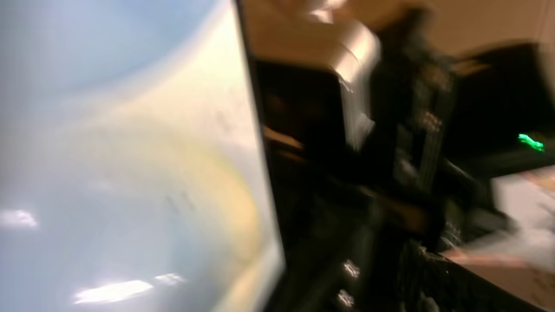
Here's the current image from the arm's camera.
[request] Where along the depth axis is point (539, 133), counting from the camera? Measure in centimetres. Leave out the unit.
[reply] 13.3
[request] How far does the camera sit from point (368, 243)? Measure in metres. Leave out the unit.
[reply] 0.102
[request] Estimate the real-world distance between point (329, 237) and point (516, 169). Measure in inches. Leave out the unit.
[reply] 4.3
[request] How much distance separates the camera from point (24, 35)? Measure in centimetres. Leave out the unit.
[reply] 12.1
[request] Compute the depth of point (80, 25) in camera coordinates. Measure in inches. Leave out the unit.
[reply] 5.5
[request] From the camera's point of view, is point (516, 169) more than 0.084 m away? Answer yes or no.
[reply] yes
